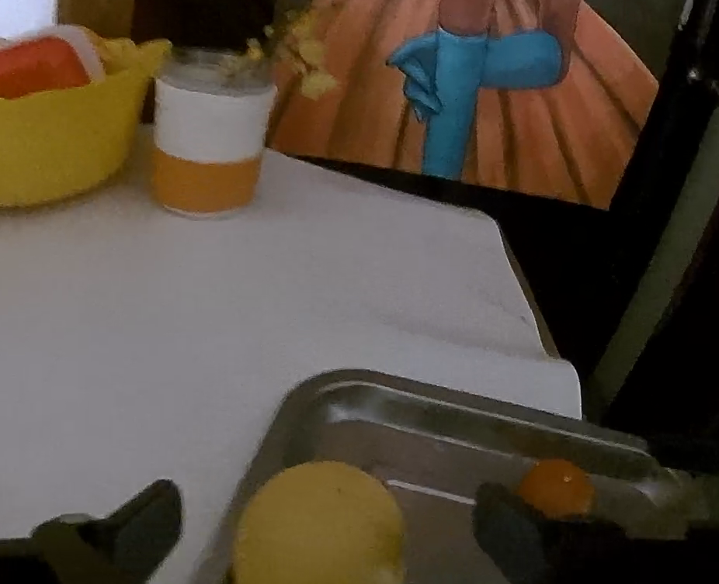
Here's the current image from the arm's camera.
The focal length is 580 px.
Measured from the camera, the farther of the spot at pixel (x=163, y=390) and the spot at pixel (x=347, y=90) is the spot at pixel (x=347, y=90).
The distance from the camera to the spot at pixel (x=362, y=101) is 29.1 inches.
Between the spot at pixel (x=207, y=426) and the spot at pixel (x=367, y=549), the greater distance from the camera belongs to the spot at pixel (x=207, y=426).
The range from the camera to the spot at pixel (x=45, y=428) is 8.4 inches.
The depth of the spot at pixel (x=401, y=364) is 11.9 inches.
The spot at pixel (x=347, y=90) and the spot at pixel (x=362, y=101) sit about 1.0 inches from each other.
